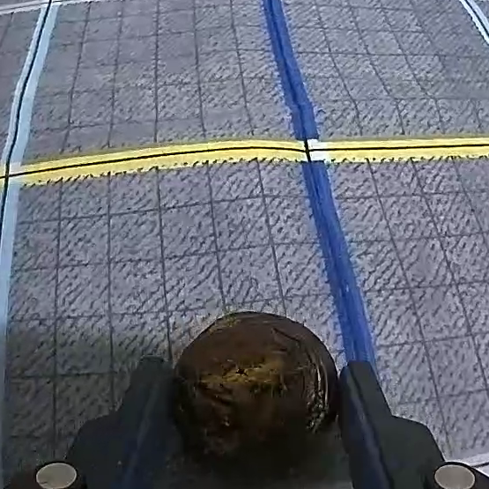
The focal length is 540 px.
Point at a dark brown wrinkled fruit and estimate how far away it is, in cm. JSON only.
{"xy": [257, 377], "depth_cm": 11.1}
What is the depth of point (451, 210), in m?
0.171
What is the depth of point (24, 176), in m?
0.172
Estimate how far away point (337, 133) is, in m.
0.186
